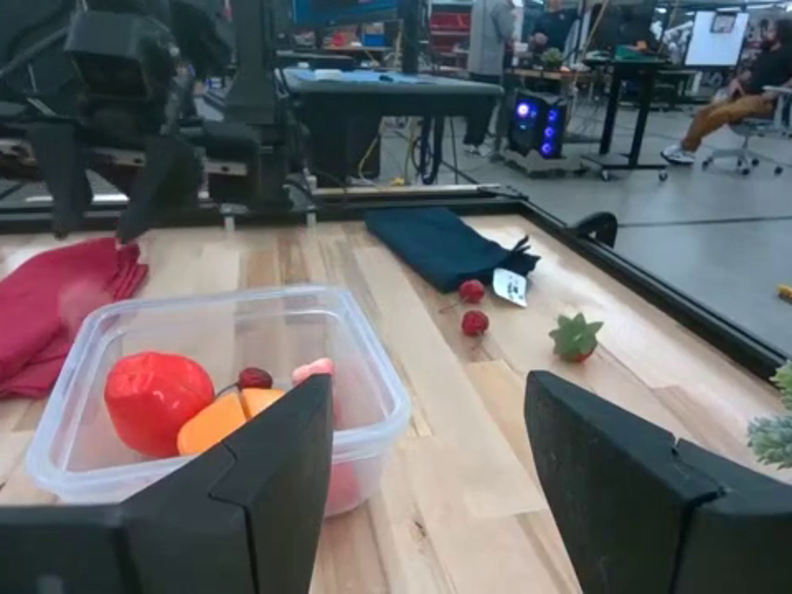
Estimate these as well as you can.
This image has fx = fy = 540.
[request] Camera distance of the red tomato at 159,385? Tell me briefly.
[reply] Around 29.6 cm.
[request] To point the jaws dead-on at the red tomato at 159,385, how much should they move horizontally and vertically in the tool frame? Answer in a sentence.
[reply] In the gripper frame, pointing the fingers straight at the red tomato at 159,385 calls for a shift of 13.3 cm to the left and 9.3 cm down.
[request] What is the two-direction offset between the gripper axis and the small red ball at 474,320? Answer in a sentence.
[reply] Move the gripper 7.0 cm to the right and 12.4 cm down.
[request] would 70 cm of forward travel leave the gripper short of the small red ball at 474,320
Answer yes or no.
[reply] no
